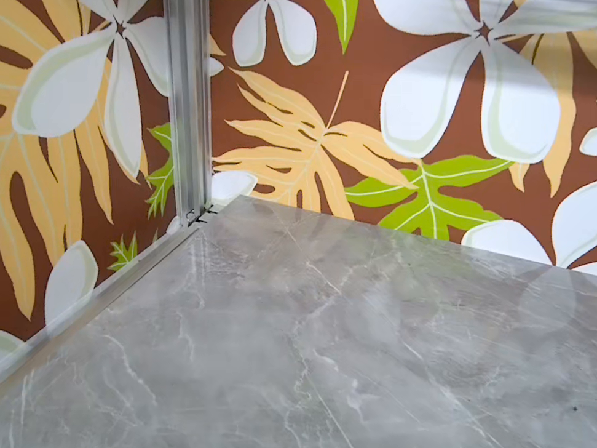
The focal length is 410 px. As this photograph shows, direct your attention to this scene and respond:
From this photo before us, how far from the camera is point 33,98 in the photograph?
1.104ft

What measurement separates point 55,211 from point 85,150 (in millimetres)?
61

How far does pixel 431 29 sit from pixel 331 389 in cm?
35.1

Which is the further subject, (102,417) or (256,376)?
(256,376)

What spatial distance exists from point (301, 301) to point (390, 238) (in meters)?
0.176

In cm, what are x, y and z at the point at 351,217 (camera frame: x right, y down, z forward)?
(7.0, -0.5, 54.5)

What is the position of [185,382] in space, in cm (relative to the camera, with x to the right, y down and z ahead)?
(-8.1, 10.7, 28.8)

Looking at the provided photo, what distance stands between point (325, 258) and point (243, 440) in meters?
0.233

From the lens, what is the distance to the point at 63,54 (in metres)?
0.358

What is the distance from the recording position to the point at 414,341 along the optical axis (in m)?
0.345

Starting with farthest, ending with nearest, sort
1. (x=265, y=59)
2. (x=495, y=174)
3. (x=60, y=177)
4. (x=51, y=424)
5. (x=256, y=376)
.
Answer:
(x=265, y=59) → (x=495, y=174) → (x=60, y=177) → (x=256, y=376) → (x=51, y=424)

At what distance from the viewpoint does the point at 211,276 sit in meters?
0.405

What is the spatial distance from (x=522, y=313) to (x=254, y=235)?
293 millimetres

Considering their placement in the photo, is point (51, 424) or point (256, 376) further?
point (256, 376)

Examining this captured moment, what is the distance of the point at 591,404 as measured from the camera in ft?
0.983

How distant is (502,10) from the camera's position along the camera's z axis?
0.419 meters

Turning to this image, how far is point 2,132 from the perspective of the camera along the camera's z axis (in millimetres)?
315

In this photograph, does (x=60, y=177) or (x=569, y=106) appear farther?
(x=569, y=106)

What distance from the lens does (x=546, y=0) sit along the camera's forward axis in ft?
1.330

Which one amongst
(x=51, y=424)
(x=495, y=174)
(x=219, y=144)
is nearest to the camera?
(x=51, y=424)

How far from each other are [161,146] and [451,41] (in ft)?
1.126

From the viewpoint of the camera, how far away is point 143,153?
19.10 inches

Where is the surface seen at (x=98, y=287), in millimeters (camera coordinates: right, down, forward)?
(-217, 66, 445)
